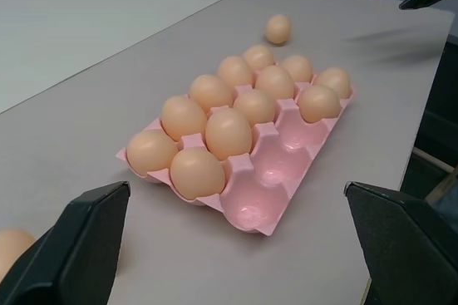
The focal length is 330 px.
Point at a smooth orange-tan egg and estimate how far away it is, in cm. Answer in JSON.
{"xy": [196, 173], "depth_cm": 22.9}
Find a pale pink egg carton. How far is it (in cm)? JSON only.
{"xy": [265, 177], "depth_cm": 27.4}
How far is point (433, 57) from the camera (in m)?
0.461
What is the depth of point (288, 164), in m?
0.277
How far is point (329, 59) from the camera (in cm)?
45.0
